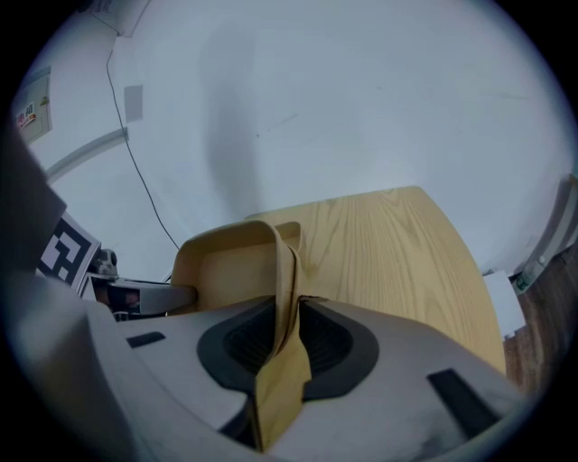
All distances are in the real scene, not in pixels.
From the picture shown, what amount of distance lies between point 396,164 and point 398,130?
0.267ft

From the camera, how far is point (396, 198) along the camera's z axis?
267mm

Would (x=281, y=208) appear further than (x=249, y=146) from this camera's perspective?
Yes

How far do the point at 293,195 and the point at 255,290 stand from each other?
336 mm

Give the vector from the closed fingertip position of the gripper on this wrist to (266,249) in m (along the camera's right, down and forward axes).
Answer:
(-0.018, -0.031, 0.041)

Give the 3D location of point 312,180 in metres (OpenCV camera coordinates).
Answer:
(0.063, -0.142, 0.370)

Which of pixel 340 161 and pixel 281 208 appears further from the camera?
pixel 281 208

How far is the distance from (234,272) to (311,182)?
0.317 meters

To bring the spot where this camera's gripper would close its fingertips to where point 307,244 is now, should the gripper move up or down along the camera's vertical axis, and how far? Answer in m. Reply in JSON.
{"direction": "up", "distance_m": 0.024}

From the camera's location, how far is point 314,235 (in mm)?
287

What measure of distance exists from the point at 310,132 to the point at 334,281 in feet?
1.092

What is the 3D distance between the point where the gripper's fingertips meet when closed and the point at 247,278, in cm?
6.0

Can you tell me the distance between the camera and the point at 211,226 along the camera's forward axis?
70.1 centimetres

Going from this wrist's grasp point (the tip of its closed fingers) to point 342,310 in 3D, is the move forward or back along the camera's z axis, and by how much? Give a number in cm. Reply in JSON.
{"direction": "back", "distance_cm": 3.0}

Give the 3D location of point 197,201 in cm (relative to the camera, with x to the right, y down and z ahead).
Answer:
(-47.2, -14.4, 61.0)

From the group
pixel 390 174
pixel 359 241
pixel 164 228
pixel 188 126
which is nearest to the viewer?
pixel 359 241

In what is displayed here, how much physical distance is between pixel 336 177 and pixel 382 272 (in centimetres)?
26.8

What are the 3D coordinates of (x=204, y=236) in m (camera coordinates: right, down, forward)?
(-0.105, 0.009, 0.151)

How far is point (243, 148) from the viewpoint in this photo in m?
0.371

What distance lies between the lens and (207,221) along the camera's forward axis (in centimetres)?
69.1

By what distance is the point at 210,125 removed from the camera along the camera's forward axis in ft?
1.133

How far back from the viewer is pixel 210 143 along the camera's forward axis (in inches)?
15.30

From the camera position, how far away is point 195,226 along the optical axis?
0.699 meters

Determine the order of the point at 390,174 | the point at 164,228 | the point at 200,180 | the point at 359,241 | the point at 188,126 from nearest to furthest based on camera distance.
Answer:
the point at 359,241 → the point at 390,174 → the point at 188,126 → the point at 200,180 → the point at 164,228

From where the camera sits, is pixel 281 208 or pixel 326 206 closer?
pixel 326 206

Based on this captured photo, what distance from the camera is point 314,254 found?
0.245m

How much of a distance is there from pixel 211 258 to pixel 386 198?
374 mm
